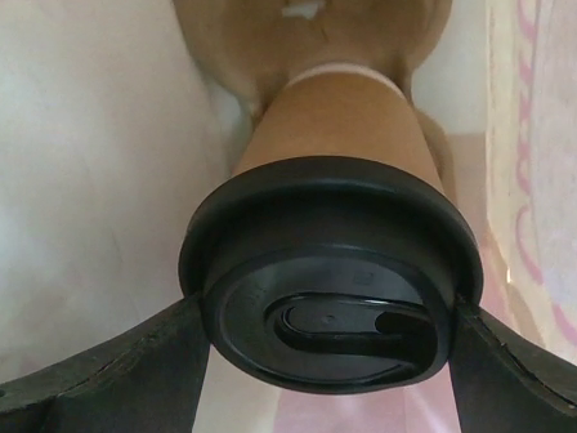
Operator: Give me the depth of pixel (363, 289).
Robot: about 131 mm
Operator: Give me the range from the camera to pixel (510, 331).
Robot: about 104 mm
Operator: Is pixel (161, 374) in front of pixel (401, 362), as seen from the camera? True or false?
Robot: true
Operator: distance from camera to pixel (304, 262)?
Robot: about 127 mm
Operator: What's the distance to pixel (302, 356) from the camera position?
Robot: about 143 mm
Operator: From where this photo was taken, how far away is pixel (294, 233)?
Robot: about 126 mm
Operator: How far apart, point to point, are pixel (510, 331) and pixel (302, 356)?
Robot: about 61 mm
